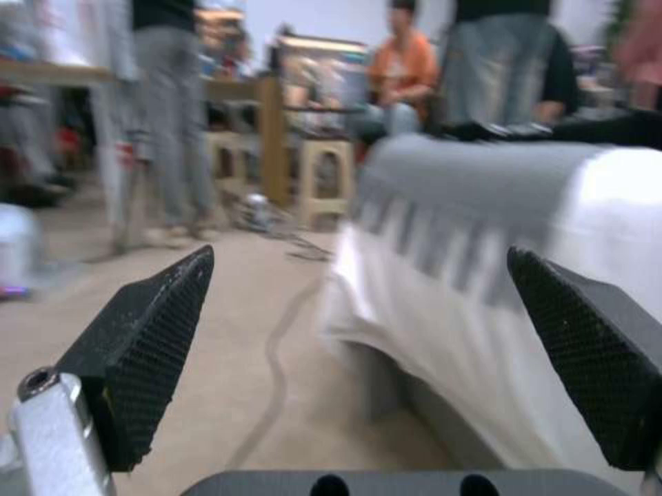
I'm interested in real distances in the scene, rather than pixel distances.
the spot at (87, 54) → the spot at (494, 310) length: 2.29 meters.
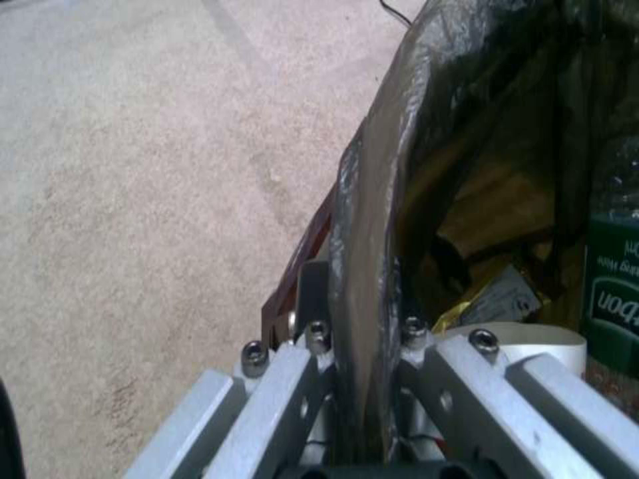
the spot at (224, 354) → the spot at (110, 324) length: 0.15 meters.
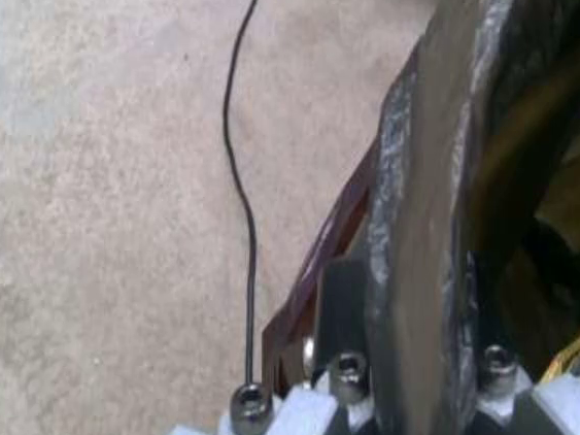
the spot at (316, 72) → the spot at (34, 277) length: 0.37 meters.
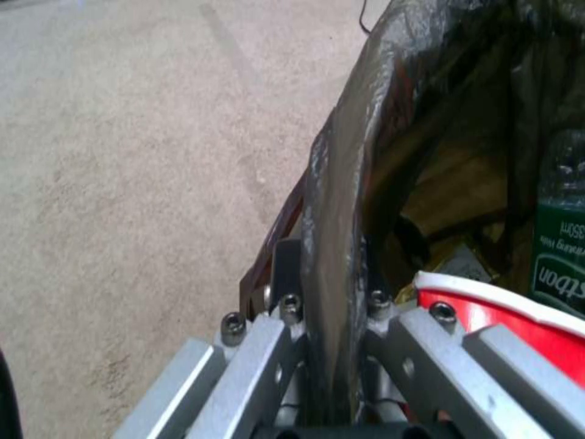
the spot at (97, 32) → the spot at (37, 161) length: 0.44 meters.
